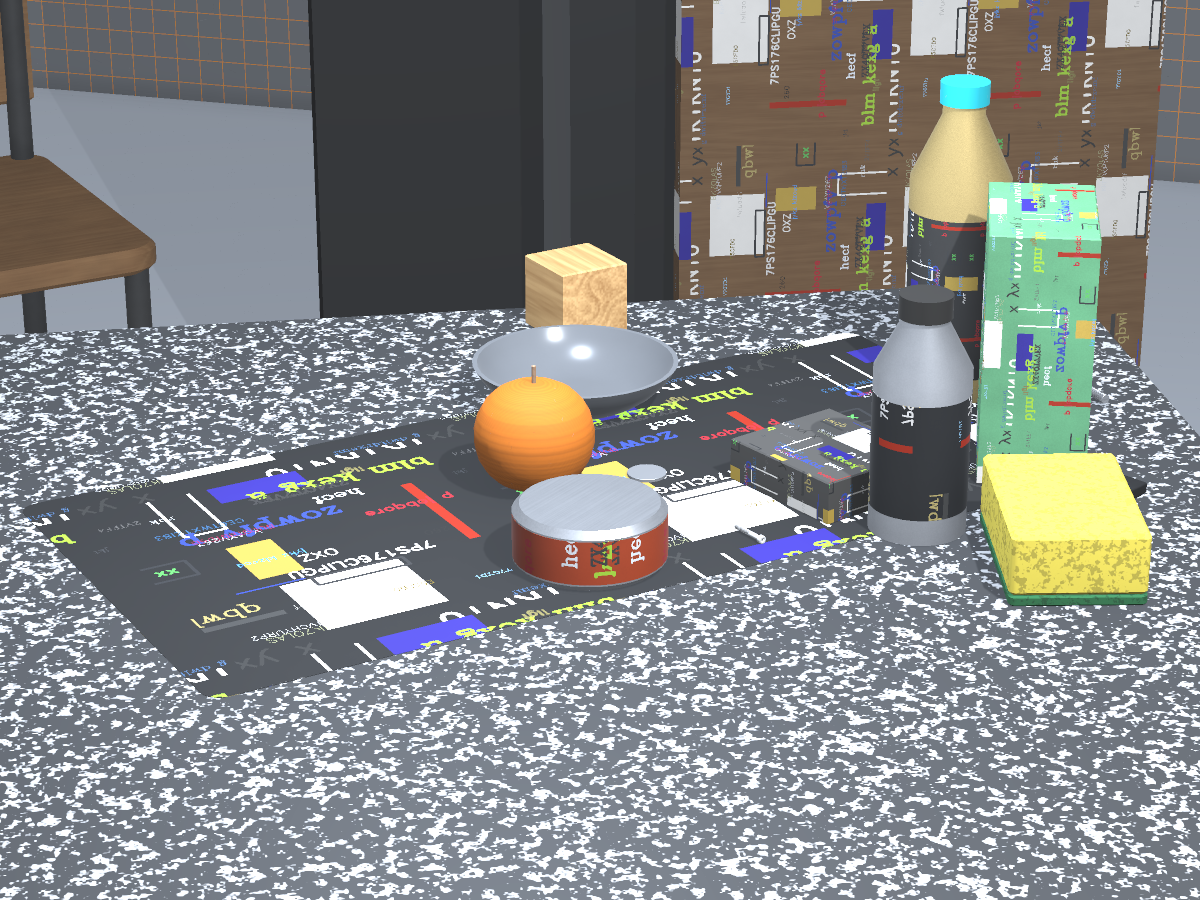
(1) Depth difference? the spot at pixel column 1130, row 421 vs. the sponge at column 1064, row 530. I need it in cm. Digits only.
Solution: 25
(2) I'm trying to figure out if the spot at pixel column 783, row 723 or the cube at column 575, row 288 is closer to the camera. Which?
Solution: spot at pixel column 783, row 723
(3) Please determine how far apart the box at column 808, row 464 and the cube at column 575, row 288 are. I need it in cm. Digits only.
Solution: 29
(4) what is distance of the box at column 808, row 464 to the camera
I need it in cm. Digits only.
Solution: 171
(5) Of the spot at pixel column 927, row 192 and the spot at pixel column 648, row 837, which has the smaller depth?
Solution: spot at pixel column 648, row 837
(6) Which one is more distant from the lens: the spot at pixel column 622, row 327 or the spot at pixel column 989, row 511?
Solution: spot at pixel column 622, row 327
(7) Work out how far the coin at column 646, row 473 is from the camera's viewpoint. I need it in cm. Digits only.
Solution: 176
